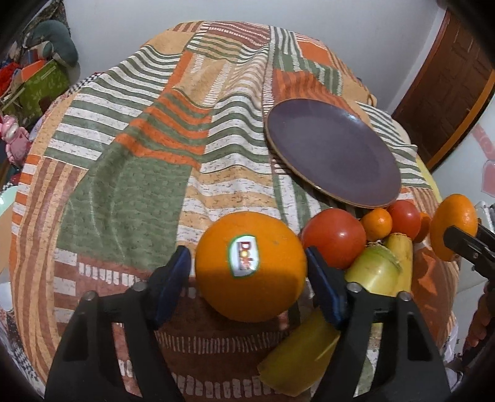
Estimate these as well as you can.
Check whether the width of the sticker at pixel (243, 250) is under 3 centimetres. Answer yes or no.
yes

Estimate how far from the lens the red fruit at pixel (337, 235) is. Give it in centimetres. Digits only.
11

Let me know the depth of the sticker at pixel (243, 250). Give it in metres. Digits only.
0.08

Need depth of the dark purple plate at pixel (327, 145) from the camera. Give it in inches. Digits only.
9

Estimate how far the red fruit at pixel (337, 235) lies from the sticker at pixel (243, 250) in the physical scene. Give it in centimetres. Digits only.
7

